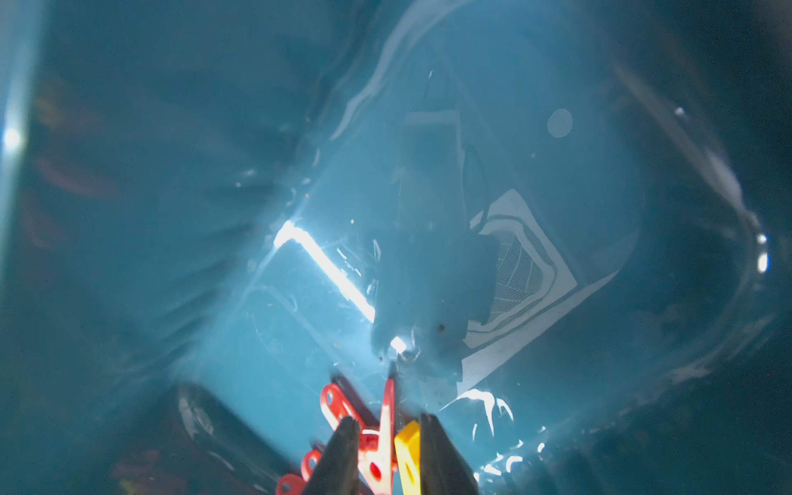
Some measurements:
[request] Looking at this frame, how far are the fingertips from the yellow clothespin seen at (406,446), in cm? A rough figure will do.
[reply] Around 2 cm to the yellow clothespin seen at (406,446).
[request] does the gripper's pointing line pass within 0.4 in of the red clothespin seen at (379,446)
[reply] no
